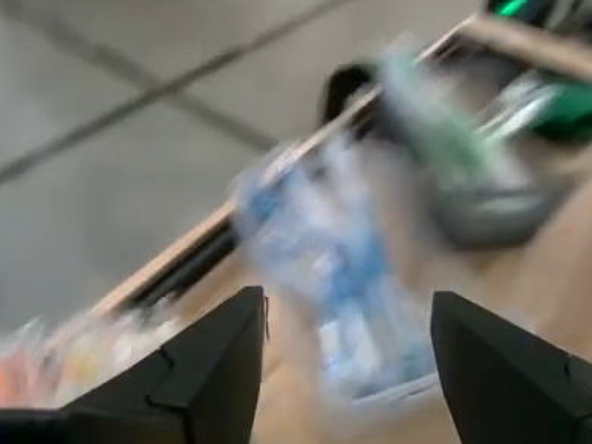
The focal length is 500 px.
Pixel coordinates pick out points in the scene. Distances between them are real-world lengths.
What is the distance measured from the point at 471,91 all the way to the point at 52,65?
2220mm

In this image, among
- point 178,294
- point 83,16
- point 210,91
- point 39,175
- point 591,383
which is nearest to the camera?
point 591,383

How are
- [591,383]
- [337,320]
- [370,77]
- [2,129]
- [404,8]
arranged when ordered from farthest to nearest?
[404,8], [2,129], [370,77], [337,320], [591,383]

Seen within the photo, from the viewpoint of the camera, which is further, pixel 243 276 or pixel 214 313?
pixel 243 276

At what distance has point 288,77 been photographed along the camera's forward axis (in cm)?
230.2

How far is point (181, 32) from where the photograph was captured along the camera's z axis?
2.55 m

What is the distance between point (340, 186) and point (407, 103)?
0.517 feet

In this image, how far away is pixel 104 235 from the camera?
1.55 metres

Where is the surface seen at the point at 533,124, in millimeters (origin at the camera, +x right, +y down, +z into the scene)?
(274, -112, 568)

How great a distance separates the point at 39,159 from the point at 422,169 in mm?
1685

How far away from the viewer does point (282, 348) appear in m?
0.36

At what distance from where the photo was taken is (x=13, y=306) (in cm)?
134.7

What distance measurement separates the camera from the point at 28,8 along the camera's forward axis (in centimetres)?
260.9

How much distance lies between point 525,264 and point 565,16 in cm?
235.3

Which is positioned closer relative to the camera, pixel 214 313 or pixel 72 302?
pixel 214 313

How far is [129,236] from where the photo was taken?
61.17 inches

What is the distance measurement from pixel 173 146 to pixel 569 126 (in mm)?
1553

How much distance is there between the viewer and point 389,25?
2.77 metres

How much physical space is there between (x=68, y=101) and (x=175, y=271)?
193.2 cm

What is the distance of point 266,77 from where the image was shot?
7.510 ft

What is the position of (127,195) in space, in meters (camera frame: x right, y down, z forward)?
(-0.567, -0.089, 1.683)

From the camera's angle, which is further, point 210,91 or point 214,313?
point 210,91

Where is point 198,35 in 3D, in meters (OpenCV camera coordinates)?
(-0.496, -0.941, 2.539)
